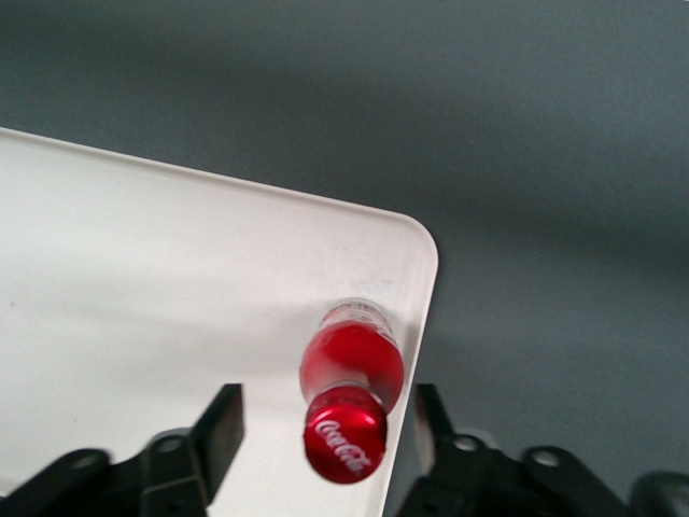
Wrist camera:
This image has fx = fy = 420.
Q: distance between the spot at pixel column 29, row 344 and the bottle @ column 352, row 372?
Options: 13.9 cm | 28.2 cm | 6.8 cm
Answer:
28.2 cm
Tell me how much more distant the spot at pixel column 170, row 159 is than the bottle @ column 352, row 372.
Options: 14.1 cm | 29.6 cm
Answer:
14.1 cm
Let me know the depth of the spot at pixel column 249, row 49.
Options: 20.8 cm | 30.8 cm | 67.2 cm | 45.5 cm
Answer:
30.8 cm
I'd like the distance from the camera to the spot at pixel column 117, row 192.
Options: 44.1 cm | 30.8 cm | 63.0 cm
Answer:
30.8 cm
Estimate depth: the spot at pixel column 548, row 427.
Options: 31.2 cm | 60.5 cm | 16.1 cm | 8.3 cm
Answer:
31.2 cm
camera to the spot at pixel column 29, row 344 distance pls
Options: 62.8 cm | 259.0 cm | 31.0 cm | 127.6 cm
Answer:
31.0 cm
Please verify whether the lens is less than 10 cm from the spot at pixel column 643, row 229.
Options: Yes | No
Answer:
No
